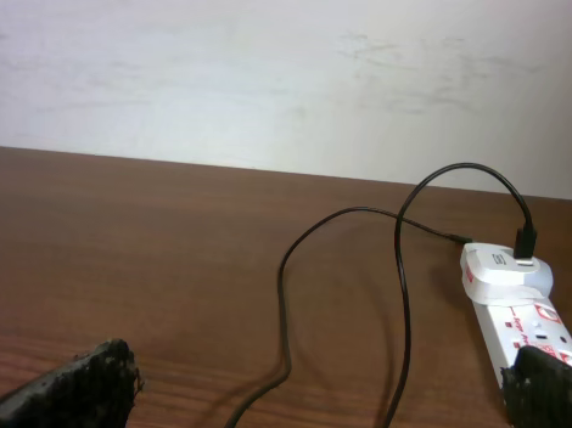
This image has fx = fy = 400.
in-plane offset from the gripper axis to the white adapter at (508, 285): right by 15.4 cm and down by 11.9 cm
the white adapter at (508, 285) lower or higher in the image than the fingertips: higher
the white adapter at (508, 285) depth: 33.4 cm
